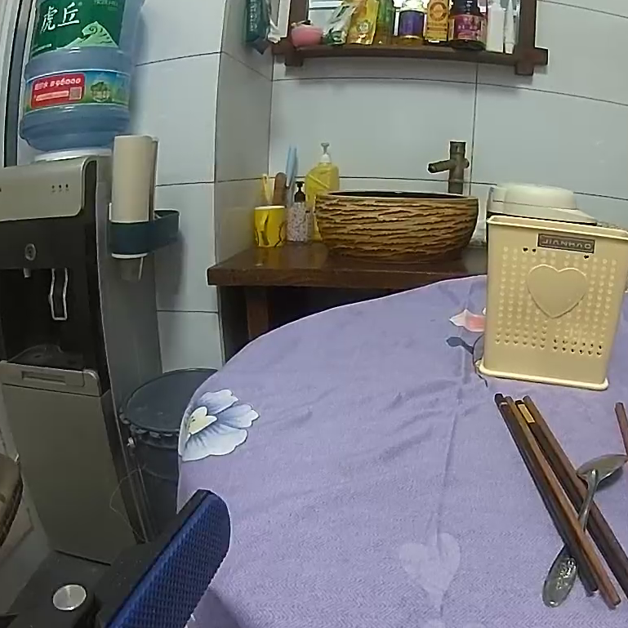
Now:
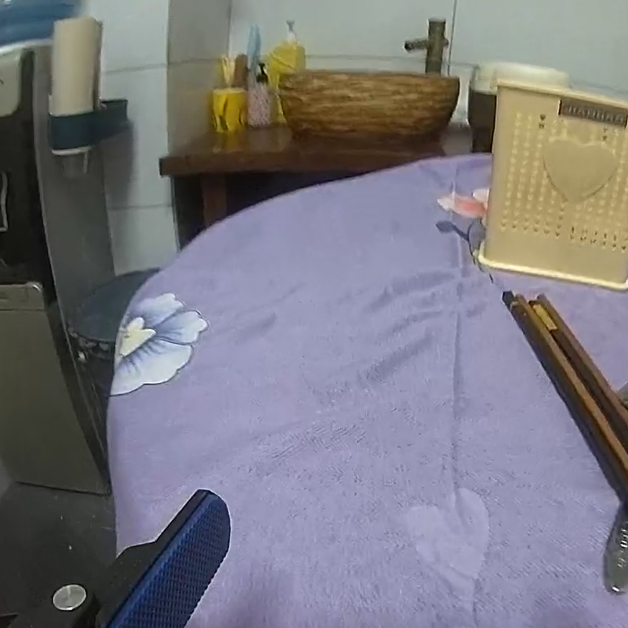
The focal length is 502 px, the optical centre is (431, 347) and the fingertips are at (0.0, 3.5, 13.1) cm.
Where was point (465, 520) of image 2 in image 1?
[442, 553]
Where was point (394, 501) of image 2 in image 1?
[392, 539]
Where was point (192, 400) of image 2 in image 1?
[246, 469]
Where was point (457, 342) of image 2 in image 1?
[452, 434]
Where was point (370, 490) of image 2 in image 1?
[376, 532]
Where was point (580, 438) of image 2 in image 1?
[540, 501]
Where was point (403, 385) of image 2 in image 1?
[407, 463]
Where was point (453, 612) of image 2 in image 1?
[426, 608]
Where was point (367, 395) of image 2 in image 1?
[378, 470]
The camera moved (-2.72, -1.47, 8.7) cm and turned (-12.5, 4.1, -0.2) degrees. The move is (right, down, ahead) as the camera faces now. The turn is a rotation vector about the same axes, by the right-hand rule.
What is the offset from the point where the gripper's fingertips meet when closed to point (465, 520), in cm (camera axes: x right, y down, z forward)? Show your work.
Same point in image 1: (442, 553)
Lens distortion: too large to triangulate
Depth by eye ≈ 19.4 cm
Right of the camera ≈ 1.4 cm
Down from the camera ≈ 7.0 cm
From the fingertips = (right, down, depth) - fingertips = (1.4, 7.0, 19.4) - (0.0, 3.5, 13.1) = (1.4, 3.5, 6.3) cm
Between the fingers? no
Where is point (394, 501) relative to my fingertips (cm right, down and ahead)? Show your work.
Same point in image 1: (392, 539)
Lens distortion: too large to triangulate
Depth by eye ≈ 19.9 cm
Right of the camera ≈ -1.5 cm
Down from the camera ≈ 6.3 cm
From the fingertips = (right, down, depth) - fingertips = (-1.5, 6.3, 19.9) - (0.0, 3.5, 13.1) = (-1.5, 2.8, 6.8) cm
Between the fingers? no
